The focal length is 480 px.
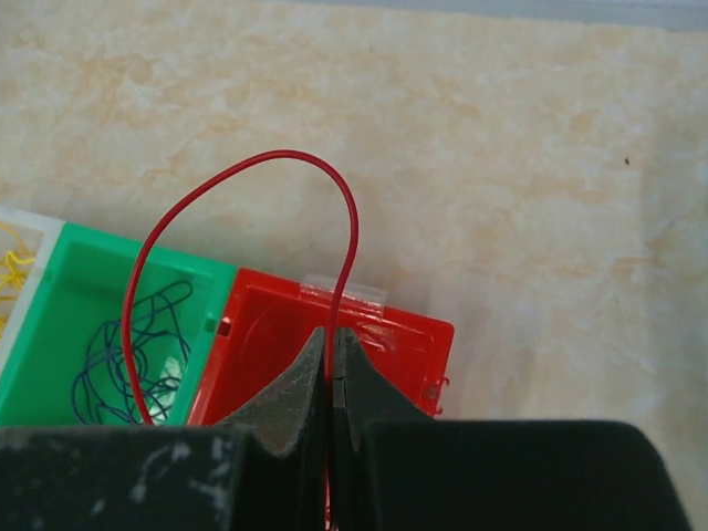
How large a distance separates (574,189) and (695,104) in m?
0.099

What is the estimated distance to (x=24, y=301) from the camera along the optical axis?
0.281 metres

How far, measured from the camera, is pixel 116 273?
1.054 feet

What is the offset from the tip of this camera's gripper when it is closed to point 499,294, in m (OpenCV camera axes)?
(0.100, -0.003, 0.161)

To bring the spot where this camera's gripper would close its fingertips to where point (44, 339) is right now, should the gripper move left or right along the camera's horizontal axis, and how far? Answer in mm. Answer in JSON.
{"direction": "left", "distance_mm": 180}

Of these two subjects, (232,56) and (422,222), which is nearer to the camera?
(422,222)

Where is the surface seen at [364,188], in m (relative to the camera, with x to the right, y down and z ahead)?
(0.007, -0.055, 0.346)

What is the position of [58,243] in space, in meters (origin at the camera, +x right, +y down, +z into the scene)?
(-0.180, -0.013, 0.287)

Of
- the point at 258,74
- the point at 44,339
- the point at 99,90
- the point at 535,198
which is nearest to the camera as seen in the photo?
the point at 44,339

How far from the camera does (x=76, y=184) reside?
393 mm

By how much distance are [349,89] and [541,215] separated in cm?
17.2

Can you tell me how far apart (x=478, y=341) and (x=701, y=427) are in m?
0.131

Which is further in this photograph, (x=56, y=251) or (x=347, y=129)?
(x=347, y=129)

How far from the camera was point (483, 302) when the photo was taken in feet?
1.019

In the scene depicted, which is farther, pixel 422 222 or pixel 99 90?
pixel 99 90

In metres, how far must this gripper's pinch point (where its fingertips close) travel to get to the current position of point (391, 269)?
0.182

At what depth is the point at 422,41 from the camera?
1.209ft

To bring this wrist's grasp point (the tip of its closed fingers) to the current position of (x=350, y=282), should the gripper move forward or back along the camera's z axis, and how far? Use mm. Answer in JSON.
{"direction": "forward", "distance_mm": 181}

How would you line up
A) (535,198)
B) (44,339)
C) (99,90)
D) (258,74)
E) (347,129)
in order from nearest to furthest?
(44,339), (535,198), (347,129), (258,74), (99,90)

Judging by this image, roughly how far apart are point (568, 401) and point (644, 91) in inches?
8.51

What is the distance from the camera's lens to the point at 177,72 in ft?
1.325

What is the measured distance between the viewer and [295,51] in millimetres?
387

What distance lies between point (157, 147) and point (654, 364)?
1.269 ft

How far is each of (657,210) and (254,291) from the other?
0.257 metres

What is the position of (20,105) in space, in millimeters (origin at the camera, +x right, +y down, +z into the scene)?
(-304, -146, 427)

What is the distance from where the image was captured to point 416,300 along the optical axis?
0.319 m

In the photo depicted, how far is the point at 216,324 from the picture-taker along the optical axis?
0.256m
